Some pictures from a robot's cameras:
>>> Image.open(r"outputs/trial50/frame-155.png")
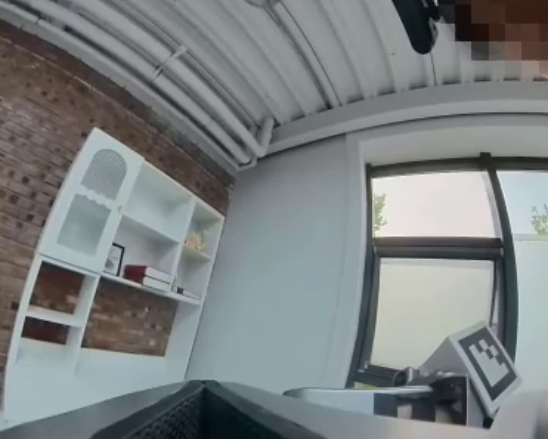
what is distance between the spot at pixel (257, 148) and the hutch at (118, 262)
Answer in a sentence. distance from the spot at pixel (257, 148) to the hutch at (118, 262) is roughly 4.4 feet
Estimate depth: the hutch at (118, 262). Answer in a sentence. Looking through the camera, the hutch at (118, 262) is about 3.5 feet away.
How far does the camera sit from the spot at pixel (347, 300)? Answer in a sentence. In camera coordinates, the spot at pixel (347, 300) has a depth of 4.2 feet.
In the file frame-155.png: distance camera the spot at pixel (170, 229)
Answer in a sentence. The spot at pixel (170, 229) has a depth from the camera of 4.4 feet.
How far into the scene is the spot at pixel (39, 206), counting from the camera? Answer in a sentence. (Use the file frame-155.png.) Looking through the camera, the spot at pixel (39, 206) is about 2.5 feet away.
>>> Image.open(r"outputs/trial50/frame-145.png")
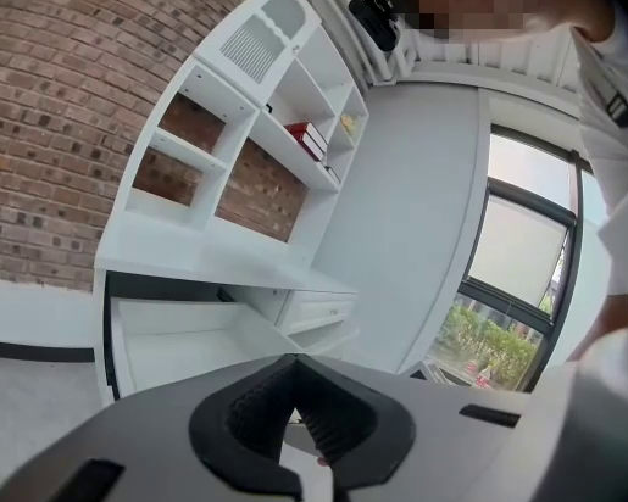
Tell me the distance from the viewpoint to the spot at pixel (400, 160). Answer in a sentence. Looking through the camera, the spot at pixel (400, 160) is about 4.3 feet away.
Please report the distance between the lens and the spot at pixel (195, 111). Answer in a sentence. The range from the camera to the spot at pixel (195, 111) is 2.0 feet.
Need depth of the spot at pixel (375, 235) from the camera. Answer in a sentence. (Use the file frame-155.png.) The camera sees the spot at pixel (375, 235) at a depth of 5.7 feet.
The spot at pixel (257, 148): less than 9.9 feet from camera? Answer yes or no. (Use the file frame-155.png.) yes
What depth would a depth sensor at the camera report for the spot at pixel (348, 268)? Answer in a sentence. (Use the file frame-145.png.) Measured from the camera, the spot at pixel (348, 268) is 4.3 feet away.
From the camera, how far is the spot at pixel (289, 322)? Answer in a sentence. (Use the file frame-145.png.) From the lens, the spot at pixel (289, 322) is about 1.6 feet away.
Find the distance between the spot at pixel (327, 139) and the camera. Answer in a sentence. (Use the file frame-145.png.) The depth at the spot at pixel (327, 139) is 3.0 feet.
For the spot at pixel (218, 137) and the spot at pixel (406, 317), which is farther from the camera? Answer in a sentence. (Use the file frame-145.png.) Ranking the spot at pixel (218, 137) and the spot at pixel (406, 317) by depth, the farther comes out as the spot at pixel (406, 317).
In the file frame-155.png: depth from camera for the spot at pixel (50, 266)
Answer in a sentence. The spot at pixel (50, 266) sits 2.5 feet from the camera.
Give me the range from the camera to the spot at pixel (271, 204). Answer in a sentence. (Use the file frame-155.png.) The distance between the lens and the spot at pixel (271, 204) is 6.2 feet.
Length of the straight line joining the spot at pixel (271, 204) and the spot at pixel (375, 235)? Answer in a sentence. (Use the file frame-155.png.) The spot at pixel (271, 204) and the spot at pixel (375, 235) are 2.7 feet apart.
